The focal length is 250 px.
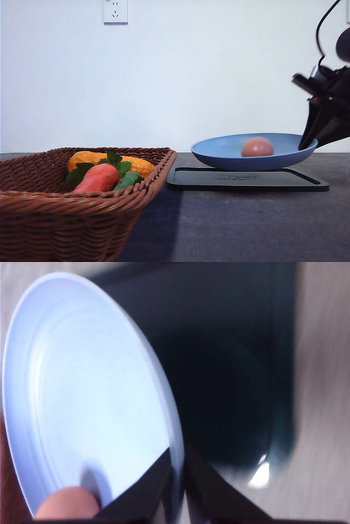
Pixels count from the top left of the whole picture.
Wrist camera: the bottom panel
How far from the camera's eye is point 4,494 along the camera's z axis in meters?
0.24

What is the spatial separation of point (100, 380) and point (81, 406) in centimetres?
3.4

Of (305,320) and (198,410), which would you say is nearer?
(305,320)

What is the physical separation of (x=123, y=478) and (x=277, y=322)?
134 mm

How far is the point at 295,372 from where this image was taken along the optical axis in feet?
0.48

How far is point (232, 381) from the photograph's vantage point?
0.16 meters

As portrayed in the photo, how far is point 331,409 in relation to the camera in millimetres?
140

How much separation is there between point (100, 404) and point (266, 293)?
0.415 feet

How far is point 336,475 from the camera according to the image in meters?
0.14

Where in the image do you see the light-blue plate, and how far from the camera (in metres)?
(82, 398), 0.179 metres

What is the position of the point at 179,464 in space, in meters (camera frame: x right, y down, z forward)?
(0.000, 0.029, 0.098)

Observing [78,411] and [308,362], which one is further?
[78,411]

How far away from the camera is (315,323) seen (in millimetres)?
143

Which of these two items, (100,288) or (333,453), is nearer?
(333,453)

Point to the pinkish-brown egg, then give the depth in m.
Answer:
(65,503), 0.167 m

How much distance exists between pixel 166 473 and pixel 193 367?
0.10 metres

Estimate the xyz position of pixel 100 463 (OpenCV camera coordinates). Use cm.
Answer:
(-5.5, 5.0, 17.2)

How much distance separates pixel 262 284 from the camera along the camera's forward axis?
152 millimetres

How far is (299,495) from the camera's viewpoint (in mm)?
150
